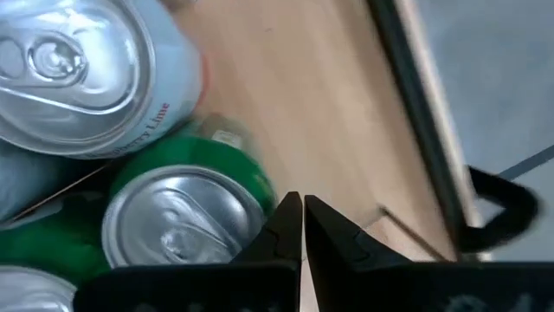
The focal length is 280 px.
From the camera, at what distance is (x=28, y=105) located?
8.0cm

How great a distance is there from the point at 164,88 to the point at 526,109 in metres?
1.690

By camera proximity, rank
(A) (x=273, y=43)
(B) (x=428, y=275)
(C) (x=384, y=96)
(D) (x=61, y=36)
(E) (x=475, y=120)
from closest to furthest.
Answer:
(B) (x=428, y=275) → (D) (x=61, y=36) → (A) (x=273, y=43) → (C) (x=384, y=96) → (E) (x=475, y=120)

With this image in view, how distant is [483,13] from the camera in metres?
1.145

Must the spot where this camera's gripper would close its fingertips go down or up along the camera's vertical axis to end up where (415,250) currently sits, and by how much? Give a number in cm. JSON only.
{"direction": "down", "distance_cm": 8.9}

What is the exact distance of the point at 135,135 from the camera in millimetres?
91

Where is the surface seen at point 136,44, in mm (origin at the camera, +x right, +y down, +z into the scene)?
(-42, -32, 81)

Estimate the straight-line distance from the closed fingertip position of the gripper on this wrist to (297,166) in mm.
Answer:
116

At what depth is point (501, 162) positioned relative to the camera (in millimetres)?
1334

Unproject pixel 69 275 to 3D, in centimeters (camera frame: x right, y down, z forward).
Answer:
(-7.2, 4.0, 9.4)

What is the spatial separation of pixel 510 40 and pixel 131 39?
62.24 inches

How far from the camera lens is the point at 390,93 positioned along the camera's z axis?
0.268m

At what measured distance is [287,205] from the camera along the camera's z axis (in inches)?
3.58

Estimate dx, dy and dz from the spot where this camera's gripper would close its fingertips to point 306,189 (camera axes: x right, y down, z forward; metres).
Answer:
(0.010, 0.009, 0.122)

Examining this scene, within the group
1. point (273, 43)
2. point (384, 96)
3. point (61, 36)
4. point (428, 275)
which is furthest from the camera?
point (384, 96)

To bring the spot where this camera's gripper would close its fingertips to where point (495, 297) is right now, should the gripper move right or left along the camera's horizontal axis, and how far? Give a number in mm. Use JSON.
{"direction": "right", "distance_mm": 17}

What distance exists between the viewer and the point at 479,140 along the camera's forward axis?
4.210ft

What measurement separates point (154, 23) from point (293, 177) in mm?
161

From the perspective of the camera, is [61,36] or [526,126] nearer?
[61,36]

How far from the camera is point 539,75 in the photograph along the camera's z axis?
1259 millimetres

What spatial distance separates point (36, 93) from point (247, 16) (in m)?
0.148

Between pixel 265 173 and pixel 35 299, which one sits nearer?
pixel 35 299

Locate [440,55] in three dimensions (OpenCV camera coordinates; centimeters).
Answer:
(65.5, -41.5, 115.6)

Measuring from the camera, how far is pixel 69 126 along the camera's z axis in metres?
0.083

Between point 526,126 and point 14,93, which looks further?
point 526,126

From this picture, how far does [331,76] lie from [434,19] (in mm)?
1139

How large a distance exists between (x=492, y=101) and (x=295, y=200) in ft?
4.946
